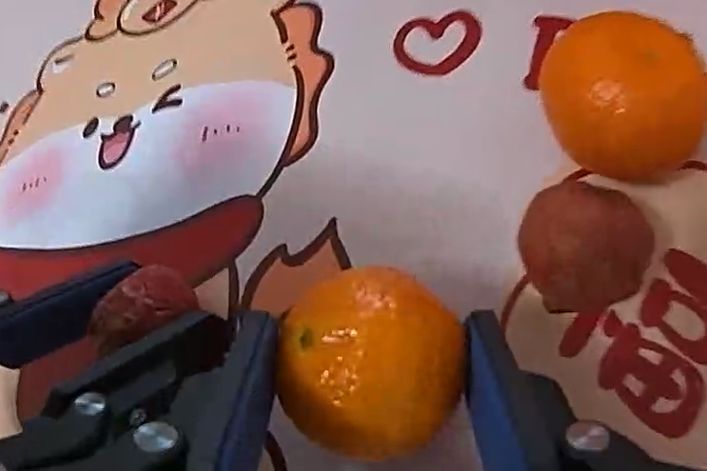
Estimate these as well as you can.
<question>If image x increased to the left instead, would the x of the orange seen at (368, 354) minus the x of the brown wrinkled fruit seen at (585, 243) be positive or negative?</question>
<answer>Positive.</answer>
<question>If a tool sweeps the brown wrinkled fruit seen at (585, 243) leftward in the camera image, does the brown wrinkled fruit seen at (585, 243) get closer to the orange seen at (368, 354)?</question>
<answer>Yes.</answer>
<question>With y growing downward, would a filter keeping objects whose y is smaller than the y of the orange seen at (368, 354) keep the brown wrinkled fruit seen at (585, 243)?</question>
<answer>Yes.</answer>
